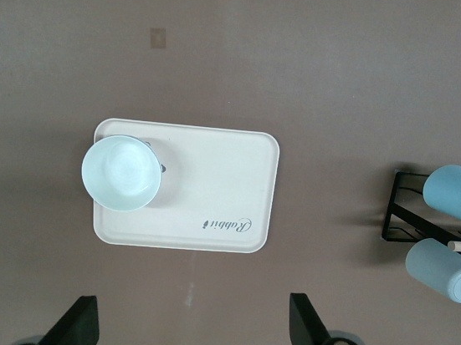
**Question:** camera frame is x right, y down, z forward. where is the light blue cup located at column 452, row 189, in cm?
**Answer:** [33.9, 1.6, 46.1]

